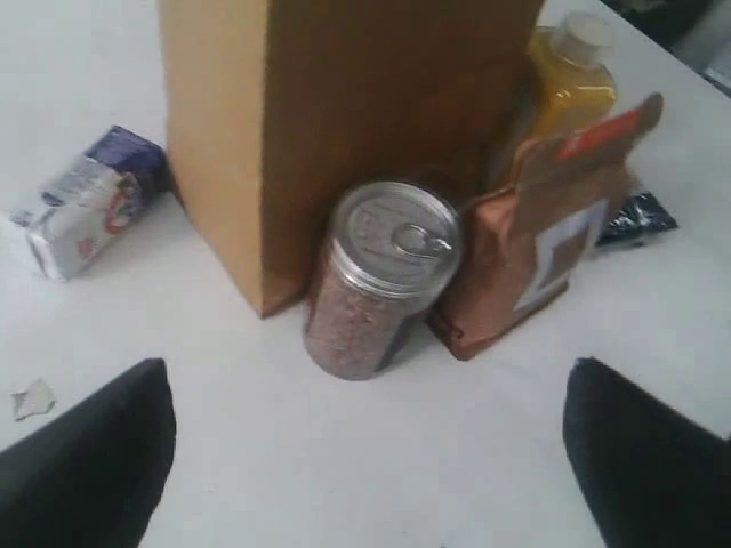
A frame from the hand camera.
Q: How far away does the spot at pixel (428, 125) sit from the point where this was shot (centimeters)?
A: The spot at pixel (428, 125) sits about 32.7 cm away.
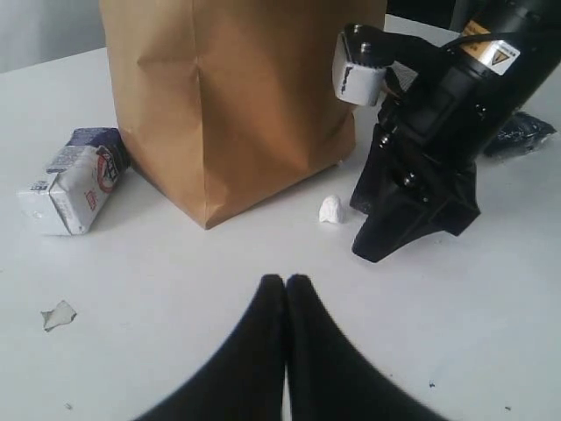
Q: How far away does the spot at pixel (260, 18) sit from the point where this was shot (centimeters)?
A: The spot at pixel (260, 18) sits about 28.0 cm away.
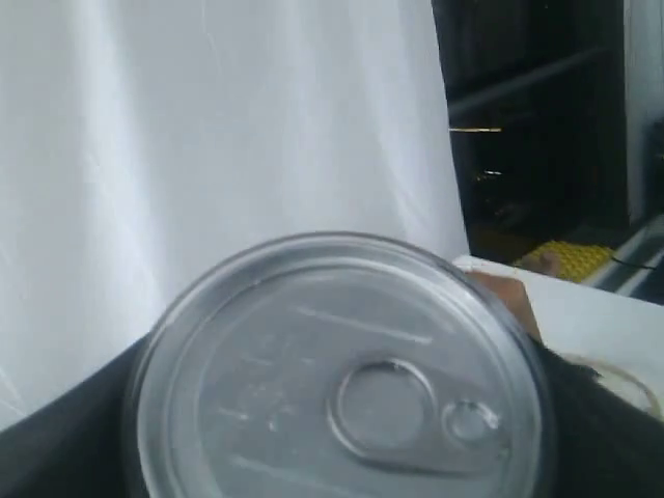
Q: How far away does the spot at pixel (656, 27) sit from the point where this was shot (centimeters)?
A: The spot at pixel (656, 27) sits about 213.2 cm away.
